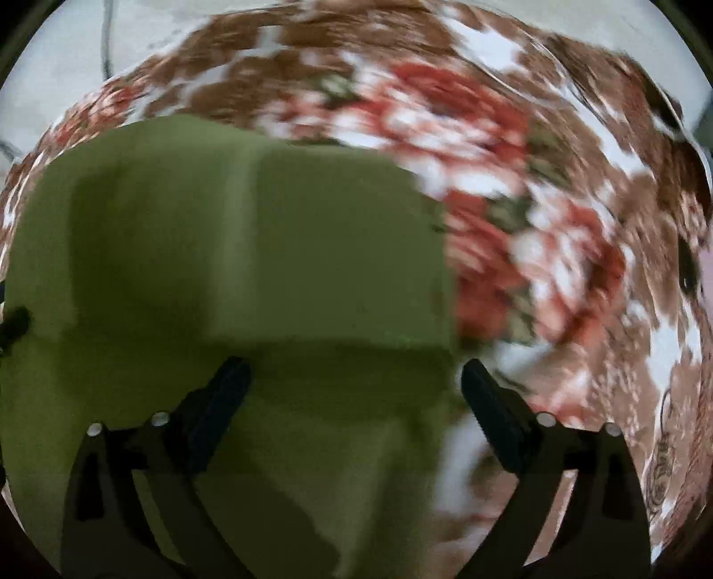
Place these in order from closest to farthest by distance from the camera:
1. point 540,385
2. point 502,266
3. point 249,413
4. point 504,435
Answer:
point 504,435 < point 249,413 < point 540,385 < point 502,266

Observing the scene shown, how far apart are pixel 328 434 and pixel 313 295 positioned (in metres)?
0.060

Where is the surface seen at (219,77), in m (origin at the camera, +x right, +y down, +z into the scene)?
(-0.158, -0.244, 0.215)

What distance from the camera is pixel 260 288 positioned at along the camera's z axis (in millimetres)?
107

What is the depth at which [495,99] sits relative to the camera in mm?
195

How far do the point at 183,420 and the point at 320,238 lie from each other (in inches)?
3.43

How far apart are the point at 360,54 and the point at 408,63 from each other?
51 millimetres

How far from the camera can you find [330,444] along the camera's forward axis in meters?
0.103

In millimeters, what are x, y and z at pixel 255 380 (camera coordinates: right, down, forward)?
(-43, 39, 107)

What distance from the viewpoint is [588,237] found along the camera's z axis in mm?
164

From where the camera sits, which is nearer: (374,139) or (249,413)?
(249,413)

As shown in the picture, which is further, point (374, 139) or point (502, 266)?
point (374, 139)

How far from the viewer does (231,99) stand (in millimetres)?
206

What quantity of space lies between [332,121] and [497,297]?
0.612ft

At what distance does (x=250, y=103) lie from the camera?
0.204m

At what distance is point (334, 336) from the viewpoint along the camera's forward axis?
11.1 cm

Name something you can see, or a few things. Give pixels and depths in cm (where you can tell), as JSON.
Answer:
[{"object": "floral blanket", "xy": [534, 222], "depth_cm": 16.7}, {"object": "garment", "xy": [250, 249]}]

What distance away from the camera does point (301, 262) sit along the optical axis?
0.110m
